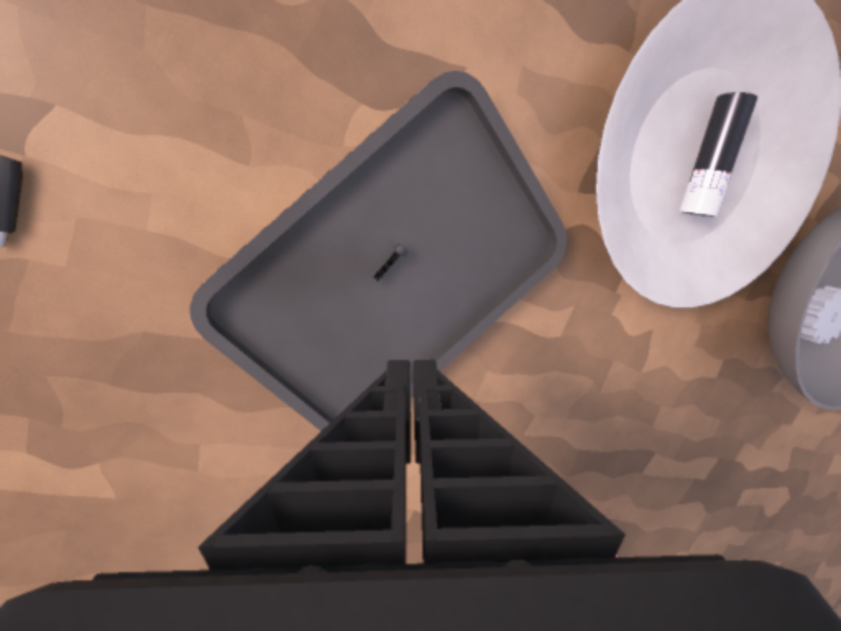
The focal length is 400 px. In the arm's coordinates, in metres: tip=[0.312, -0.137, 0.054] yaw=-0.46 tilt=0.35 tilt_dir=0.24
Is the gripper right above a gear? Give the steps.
Gear: at (823, 316)
Where the gripper would land: (362, 299)
Error right in the image ~ 0.376 m
Error up in the image ~ -0.044 m
Image right, in the arm's axes = (cos(yaw), sin(yaw)) = (cos(-0.46), sin(-0.46)) = (0.896, -0.444)
Image up, in the arm's axes = (-sin(yaw), cos(yaw)) = (0.444, 0.896)
Move = error right * image right + error up * image up = 0.376 * (0.896, -0.444) + (-0.044) * (0.444, 0.896) = (0.317, -0.206) m
Target = tip + move = (0.312, -0.137) + (0.317, -0.206) = (0.629, -0.343) m
Length of the move = sqrt(0.317**2 + (-0.206)**2) = 0.378 m
Lined up (within 0.02 m)? 0.378 >= 0.02, so no
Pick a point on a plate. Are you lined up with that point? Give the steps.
Plate: at (674, 130)
Where the gripper would land: (362, 299)
Error right in the image ~ 0.200 m
Error up in the image ~ 0.092 m
Image right, in the arm's axes = (cos(yaw), sin(yaw)) = (cos(-0.46), sin(-0.46)) = (0.896, -0.444)
Image up, in the arm's axes = (-sin(yaw), cos(yaw)) = (0.444, 0.896)
Move = error right * image right + error up * image up = 0.200 * (0.896, -0.444) + 0.092 * (0.444, 0.896) = (0.220, -0.006) m
Target = tip + move = (0.312, -0.137) + (0.220, -0.006) = (0.532, -0.143) m
Length of the move = sqrt(0.220**2 + (-0.006)**2) = 0.220 m
Lined up (within 0.02 m)? 0.220 >= 0.02, so no
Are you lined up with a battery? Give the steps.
Battery: at (718, 153)
Where the gripper would land: (362, 299)
Error right in the image ~ 0.218 m
Error up in the image ~ 0.078 m
Image right, in the arm's axes = (cos(yaw), sin(yaw)) = (cos(-0.46), sin(-0.46)) = (0.896, -0.444)
Image up, in the arm's axes = (-sin(yaw), cos(yaw)) = (0.444, 0.896)
Move = error right * image right + error up * image up = 0.218 * (0.896, -0.444) + 0.078 * (0.444, 0.896) = (0.230, -0.027) m
Target = tip + move = (0.312, -0.137) + (0.230, -0.027) = (0.542, -0.164) m
Length of the move = sqrt(0.230**2 + (-0.027)**2) = 0.232 m
Lined up (within 0.02 m)? 0.232 >= 0.02, so no
